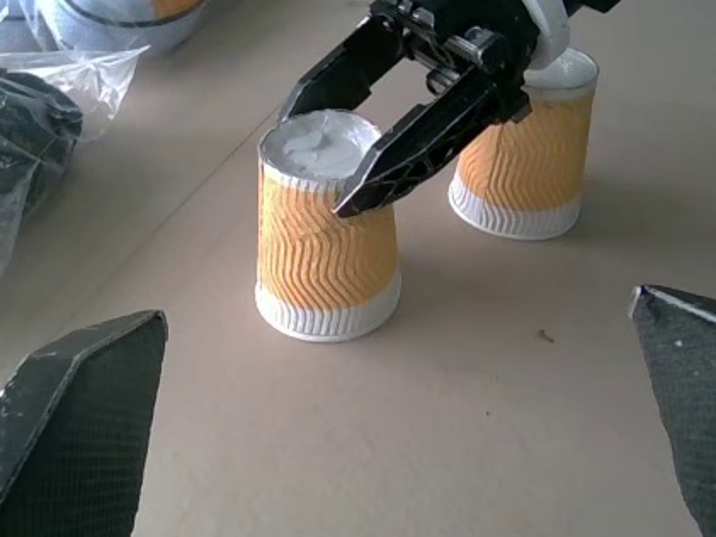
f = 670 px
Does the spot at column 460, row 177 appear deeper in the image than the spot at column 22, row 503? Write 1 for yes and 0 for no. 1
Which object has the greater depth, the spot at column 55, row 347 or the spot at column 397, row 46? The spot at column 397, row 46.
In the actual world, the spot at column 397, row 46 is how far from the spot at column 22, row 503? ~28.1 cm.
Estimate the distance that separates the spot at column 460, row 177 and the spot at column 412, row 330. ~10.0 cm.
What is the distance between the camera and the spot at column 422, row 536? ~23.4 cm.
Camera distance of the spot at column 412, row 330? ~30.6 cm.
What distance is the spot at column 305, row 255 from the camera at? ~27.7 cm.
